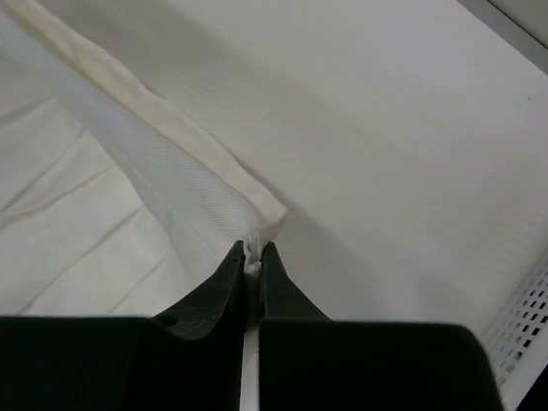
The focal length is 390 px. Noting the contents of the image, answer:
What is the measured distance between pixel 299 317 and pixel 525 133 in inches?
14.23

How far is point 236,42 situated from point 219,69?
0.028 m

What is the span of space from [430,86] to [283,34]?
0.455 ft

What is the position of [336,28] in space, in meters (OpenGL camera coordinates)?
(0.055, 0.156, -0.336)

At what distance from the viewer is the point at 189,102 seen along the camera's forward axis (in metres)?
0.326

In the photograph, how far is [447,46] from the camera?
1.126 ft

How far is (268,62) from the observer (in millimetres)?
331

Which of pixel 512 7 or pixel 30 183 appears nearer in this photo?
pixel 30 183

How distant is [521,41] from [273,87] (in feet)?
0.766

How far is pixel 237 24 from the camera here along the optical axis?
0.329 meters

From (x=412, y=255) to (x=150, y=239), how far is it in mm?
227

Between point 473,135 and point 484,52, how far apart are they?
7.7cm

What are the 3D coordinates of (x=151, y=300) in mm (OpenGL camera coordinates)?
(-103, -79, -320)

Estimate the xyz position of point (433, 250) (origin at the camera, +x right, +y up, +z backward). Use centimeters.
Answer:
(14.1, -3.9, -34.0)

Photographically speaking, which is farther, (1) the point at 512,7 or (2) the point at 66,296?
(1) the point at 512,7

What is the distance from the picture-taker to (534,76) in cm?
34.9

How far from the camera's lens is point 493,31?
0.347m

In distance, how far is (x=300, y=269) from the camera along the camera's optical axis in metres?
0.332

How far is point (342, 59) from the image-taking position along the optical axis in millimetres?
336

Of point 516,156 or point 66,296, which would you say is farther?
point 516,156

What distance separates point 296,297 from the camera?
9.1 centimetres
